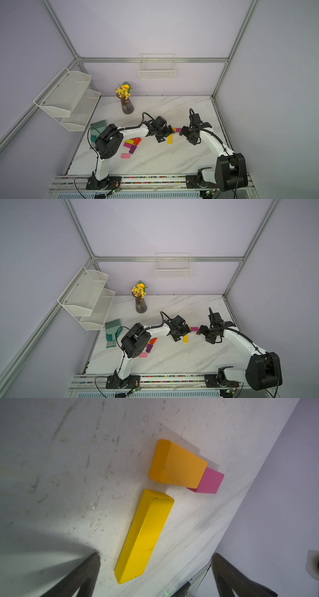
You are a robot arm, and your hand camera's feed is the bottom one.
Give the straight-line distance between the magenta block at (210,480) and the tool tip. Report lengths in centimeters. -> The gap is 10.3 centimeters.
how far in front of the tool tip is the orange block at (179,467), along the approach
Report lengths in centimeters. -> Roughly 3.0 centimeters ahead of the tips.
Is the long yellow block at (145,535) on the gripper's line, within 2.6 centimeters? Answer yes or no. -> yes
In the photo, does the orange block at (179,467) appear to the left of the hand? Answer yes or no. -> no
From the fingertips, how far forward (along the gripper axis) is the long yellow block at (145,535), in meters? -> Around 0.015 meters forward.
